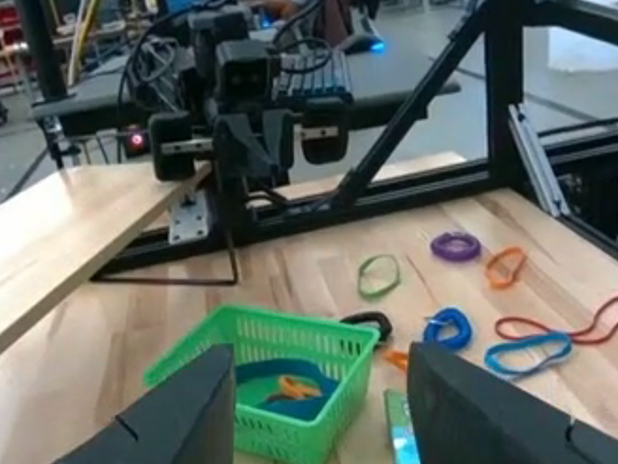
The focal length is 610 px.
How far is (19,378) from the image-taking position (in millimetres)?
575

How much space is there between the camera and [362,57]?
1492mm

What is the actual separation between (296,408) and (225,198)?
0.389 metres

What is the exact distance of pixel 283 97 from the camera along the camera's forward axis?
0.595 metres

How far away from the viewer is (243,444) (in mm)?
430

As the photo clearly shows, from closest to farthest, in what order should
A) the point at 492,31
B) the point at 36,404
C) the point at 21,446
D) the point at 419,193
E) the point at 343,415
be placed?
the point at 343,415, the point at 21,446, the point at 36,404, the point at 492,31, the point at 419,193

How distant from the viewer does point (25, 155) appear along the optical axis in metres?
4.441

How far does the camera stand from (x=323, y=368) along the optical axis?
486mm

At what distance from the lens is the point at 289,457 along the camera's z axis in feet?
1.352

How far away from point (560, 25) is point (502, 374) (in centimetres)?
67.5

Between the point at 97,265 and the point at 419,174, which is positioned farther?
the point at 419,174

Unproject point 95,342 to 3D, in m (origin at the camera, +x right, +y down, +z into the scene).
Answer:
(-0.222, 0.114, 0.614)

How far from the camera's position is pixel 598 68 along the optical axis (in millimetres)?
3932

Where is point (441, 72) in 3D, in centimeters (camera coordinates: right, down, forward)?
(15.7, -19.0, 75.0)

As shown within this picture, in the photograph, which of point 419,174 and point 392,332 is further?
point 419,174

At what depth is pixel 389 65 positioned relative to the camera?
1.360 metres

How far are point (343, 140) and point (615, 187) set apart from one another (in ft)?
1.429

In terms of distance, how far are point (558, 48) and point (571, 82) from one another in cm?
23.3

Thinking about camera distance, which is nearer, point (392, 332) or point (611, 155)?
point (392, 332)

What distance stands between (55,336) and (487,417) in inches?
25.25

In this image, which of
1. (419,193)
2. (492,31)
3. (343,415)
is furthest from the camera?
(419,193)

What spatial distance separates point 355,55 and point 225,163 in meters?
1.059

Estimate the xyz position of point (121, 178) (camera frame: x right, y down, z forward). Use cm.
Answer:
(-19.4, -5.5, 62.0)
